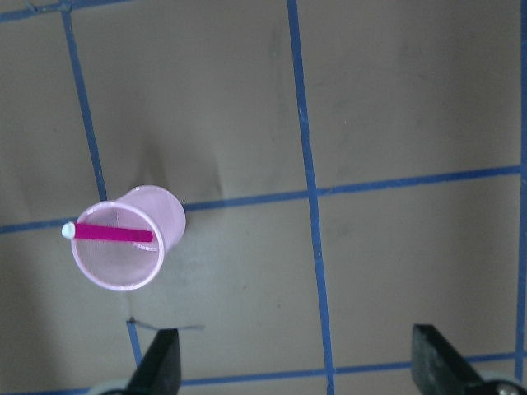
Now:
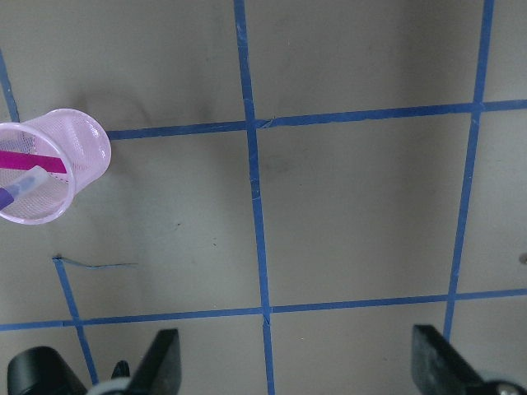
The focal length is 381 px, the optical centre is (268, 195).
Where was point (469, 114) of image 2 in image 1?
[519, 175]
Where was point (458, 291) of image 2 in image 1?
[525, 348]
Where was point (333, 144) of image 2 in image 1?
[390, 208]
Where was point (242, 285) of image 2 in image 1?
[305, 347]
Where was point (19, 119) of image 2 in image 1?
[106, 197]
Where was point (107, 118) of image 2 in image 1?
[182, 192]
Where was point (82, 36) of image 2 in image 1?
[165, 124]
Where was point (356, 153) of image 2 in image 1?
[412, 215]
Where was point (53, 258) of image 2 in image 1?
[127, 322]
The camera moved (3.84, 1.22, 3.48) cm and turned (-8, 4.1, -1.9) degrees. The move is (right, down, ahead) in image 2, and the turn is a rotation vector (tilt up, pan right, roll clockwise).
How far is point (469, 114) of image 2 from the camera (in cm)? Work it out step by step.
In image 1: (519, 175)
Lens distortion: small
Corrected for the turn = (519, 175) rotated by (8, -4.1, 1.9) degrees = (486, 131)
Disparity in x = 486 - 469 = 17 px
Pixels from centre = 486 - 268 = 218 px
Depth = (focal length · move right - pixels from centre · move ahead) / disparity = (381 · 3.84 - 218 · 3.48) / 17 = (1463.04 - 758.64) / 17 = 704.4 / 17 = 41.4 cm
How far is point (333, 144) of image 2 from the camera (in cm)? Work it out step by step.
In image 1: (390, 208)
Lens distortion: small
Corrected for the turn = (390, 208) rotated by (8, -4.1, 1.9) degrees = (361, 158)
Disparity in x = 361 - 333 = 28 px
Pixels from centre = 361 - 268 = 93 px
Depth = (focal length · move right - pixels from centre · move ahead) / disparity = (381 · 3.84 - 93 · 3.48) / 28 = (1463.04 - 323.64) / 28 = 1139.4 / 28 = 40.7 cm
